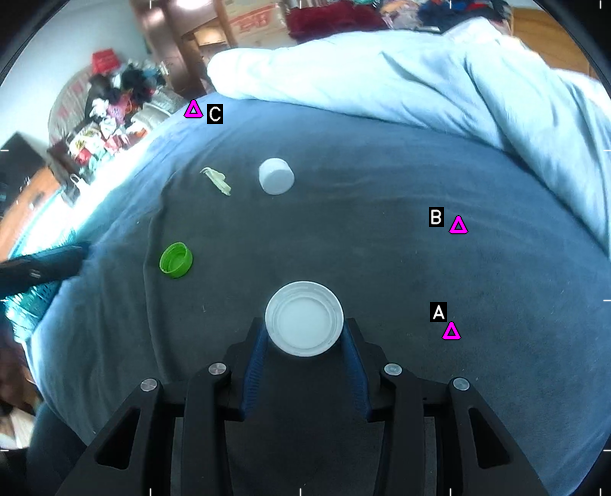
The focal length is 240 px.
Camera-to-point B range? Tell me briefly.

14.2 cm, roughly.

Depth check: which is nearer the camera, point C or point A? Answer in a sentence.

Point A is closer to the camera.

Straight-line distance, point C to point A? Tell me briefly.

About 111.9 cm, straight-line.

